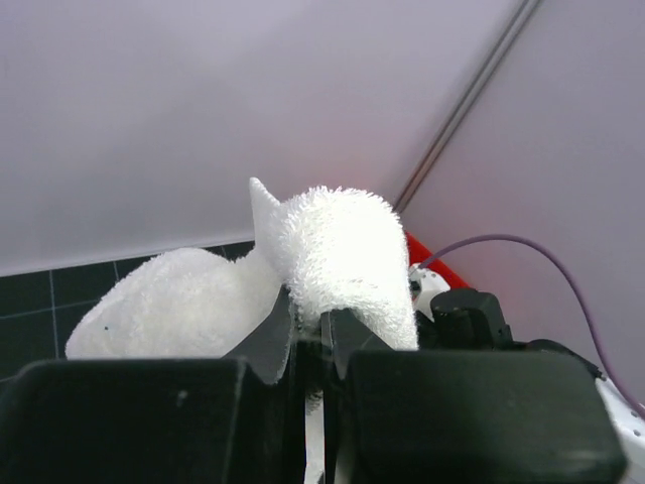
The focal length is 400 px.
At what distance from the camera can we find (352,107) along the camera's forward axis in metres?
0.757

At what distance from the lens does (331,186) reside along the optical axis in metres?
0.914

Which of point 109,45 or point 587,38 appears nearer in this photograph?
point 109,45

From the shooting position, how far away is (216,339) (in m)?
0.146

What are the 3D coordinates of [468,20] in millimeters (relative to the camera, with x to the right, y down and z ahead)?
(265, -410, 718)

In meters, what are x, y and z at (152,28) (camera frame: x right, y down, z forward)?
(-0.220, -0.277, 0.504)

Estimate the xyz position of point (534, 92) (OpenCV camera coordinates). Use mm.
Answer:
(411, -296, 762)

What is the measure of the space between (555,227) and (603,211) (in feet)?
0.289

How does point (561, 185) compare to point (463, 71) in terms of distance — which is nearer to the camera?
point (561, 185)

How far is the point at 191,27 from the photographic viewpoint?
0.523 metres

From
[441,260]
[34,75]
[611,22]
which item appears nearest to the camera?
[34,75]

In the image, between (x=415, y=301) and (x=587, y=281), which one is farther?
(x=587, y=281)

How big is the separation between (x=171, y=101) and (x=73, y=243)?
33.2 centimetres

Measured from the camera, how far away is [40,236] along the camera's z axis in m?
0.668

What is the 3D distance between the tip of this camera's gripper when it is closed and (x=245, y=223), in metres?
0.754

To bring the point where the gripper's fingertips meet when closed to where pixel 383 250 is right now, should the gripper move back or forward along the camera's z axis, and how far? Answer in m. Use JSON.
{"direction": "back", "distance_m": 0.024}

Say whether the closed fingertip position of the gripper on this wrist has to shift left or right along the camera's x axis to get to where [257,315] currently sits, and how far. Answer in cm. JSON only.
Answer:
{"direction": "left", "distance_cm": 2.1}

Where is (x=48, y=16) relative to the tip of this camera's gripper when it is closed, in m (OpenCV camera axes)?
(-0.311, -0.279, 0.299)

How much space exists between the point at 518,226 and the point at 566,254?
111mm

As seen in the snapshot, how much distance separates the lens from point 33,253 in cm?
68.7

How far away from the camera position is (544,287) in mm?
807

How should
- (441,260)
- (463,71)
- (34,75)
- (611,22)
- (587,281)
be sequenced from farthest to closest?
(441,260) → (463,71) → (587,281) → (611,22) → (34,75)

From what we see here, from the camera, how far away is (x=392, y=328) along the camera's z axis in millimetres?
121

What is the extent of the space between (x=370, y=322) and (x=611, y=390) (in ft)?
1.275

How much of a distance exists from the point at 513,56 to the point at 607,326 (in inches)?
21.59

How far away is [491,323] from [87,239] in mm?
684

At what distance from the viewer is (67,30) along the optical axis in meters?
0.466
